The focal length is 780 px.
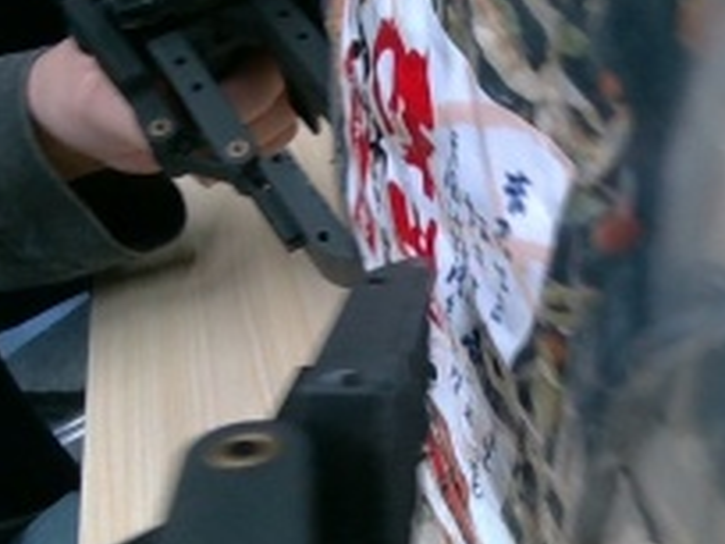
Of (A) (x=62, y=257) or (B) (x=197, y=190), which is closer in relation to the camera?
(A) (x=62, y=257)

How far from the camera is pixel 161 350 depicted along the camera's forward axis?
0.364 meters

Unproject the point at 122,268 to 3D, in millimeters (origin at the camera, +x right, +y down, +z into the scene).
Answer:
(-123, -2, 429)

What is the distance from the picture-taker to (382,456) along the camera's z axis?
7.3 cm

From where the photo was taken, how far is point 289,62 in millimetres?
242

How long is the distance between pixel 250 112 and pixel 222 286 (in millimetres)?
124

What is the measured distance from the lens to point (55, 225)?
14.17 inches

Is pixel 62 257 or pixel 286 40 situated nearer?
pixel 286 40

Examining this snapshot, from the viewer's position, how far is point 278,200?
8.58 inches

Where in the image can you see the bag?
(485, 243)

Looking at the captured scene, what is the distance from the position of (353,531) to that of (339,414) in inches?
0.44

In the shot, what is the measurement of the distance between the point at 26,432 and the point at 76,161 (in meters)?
0.298

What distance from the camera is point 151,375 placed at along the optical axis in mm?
355

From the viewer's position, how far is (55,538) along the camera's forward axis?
45.0cm

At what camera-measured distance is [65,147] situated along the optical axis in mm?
339

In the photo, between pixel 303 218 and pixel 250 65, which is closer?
pixel 303 218

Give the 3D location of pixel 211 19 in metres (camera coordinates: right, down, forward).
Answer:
(-0.045, -0.077, 0.245)

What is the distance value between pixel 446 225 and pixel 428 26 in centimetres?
3.2
